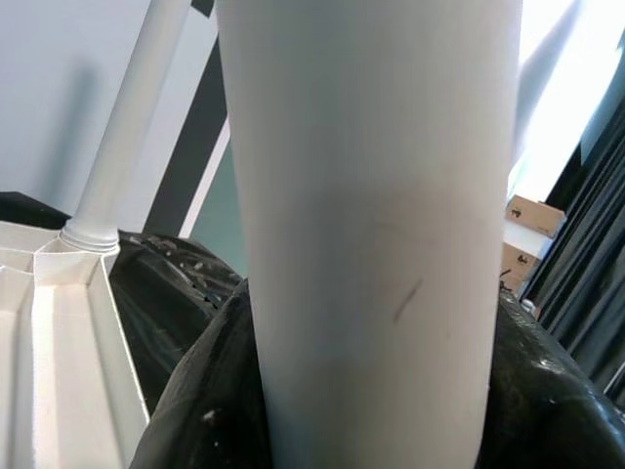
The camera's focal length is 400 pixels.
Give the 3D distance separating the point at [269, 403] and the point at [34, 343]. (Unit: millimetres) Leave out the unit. 312
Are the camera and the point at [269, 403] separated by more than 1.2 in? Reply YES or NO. YES
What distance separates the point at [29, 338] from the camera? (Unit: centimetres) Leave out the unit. 29.6
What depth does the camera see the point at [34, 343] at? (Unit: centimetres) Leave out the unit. 29.2
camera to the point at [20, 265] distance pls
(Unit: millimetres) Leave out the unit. 338
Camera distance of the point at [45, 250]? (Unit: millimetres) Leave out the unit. 363
